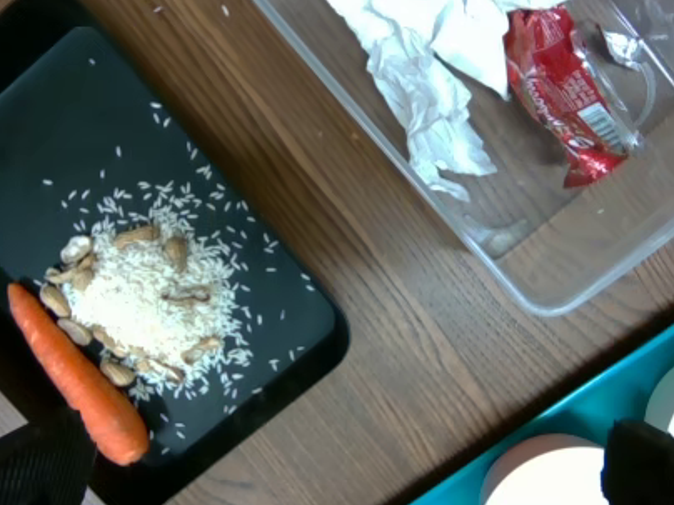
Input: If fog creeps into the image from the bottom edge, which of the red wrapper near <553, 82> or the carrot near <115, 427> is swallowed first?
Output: the carrot
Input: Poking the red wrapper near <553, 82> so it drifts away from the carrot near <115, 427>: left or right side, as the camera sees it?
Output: left
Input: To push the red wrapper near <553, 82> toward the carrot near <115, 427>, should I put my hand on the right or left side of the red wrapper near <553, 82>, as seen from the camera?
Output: right
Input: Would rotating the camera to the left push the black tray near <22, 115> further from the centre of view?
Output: no
